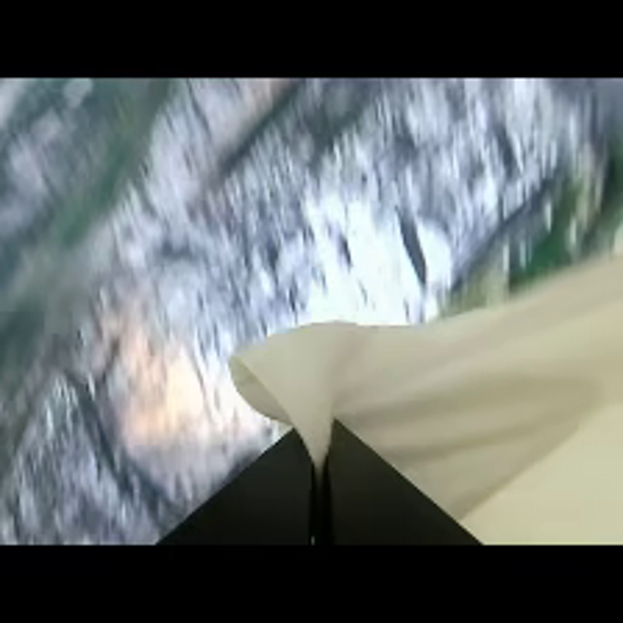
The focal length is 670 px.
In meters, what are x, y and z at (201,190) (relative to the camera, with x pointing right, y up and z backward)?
(-0.038, 0.056, -0.284)

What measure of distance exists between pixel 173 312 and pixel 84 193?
7.1 centimetres

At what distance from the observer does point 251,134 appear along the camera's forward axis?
0.277 meters

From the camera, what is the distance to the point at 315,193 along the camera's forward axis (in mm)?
267

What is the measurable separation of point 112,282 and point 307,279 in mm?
92

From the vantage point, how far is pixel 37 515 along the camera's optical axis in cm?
30.7

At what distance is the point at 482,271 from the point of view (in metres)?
0.245

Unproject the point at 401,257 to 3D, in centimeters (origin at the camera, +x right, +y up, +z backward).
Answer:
(4.2, 2.5, -25.5)

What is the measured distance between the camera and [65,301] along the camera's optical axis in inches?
12.06

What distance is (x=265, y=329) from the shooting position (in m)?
0.273

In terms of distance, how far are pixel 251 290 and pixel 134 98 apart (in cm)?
10.3

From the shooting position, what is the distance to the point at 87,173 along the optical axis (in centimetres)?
30.2

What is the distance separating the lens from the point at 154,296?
0.291 m

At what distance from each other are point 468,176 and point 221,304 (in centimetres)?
11.1

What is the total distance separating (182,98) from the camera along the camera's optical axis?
288 mm

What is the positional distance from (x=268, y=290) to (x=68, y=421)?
114 mm

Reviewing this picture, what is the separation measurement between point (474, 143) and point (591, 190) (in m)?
0.044

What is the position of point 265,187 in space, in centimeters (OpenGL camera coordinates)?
(-1.0, 5.5, -27.5)
